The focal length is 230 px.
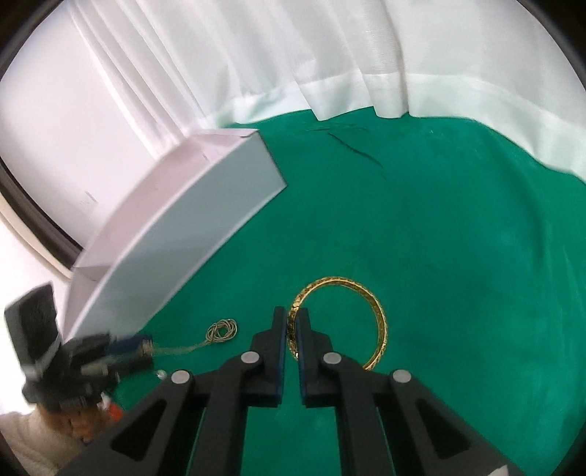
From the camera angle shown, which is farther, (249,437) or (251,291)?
(251,291)

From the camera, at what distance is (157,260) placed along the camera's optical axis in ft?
0.89

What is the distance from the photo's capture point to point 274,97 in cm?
51.8

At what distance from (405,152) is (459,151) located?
3.34 inches

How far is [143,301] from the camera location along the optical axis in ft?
0.92

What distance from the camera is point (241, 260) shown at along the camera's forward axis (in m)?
0.28

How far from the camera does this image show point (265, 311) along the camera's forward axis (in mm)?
225

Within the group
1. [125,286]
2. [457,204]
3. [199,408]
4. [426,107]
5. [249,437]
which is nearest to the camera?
[199,408]

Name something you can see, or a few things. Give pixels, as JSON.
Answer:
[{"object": "gold bangle", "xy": [379, 318]}, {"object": "necklace chain", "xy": [221, 330]}]

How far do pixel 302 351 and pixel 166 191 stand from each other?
551mm

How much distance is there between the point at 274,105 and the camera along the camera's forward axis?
0.54 m

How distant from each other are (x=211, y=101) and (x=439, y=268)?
77.1 centimetres

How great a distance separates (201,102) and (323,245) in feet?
2.23

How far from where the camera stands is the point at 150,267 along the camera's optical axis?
0.27 metres

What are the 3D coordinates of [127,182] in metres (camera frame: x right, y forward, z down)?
(-0.866, 0.935, -0.382)

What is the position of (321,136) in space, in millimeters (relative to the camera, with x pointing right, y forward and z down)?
(62, 393, -228)

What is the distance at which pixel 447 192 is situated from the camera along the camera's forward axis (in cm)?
20.9

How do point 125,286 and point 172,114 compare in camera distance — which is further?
point 172,114
